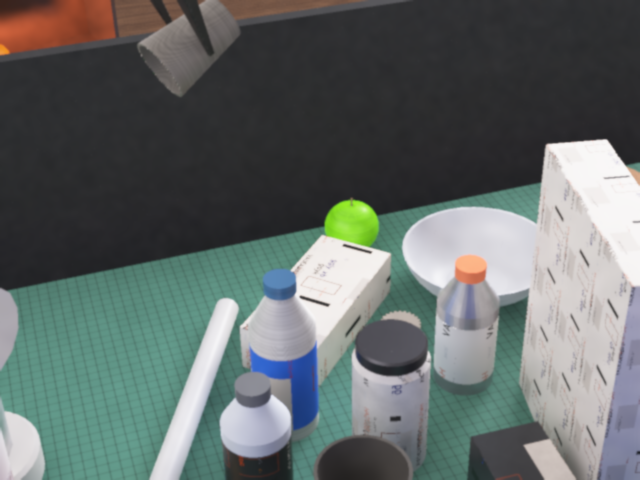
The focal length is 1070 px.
From the viewpoint of this photo, the bottle near (466, 329) is 1021mm away.
The cup near (188, 47) sits 1106mm from the camera.
Of the bowl near (473, 237) and the jar near (392, 385), the one nearer the lens is the jar.
The camera sees pixel (451, 228) at a depth of 1262mm.
Pixel (469, 193) has a depth from the camera of 1522mm.
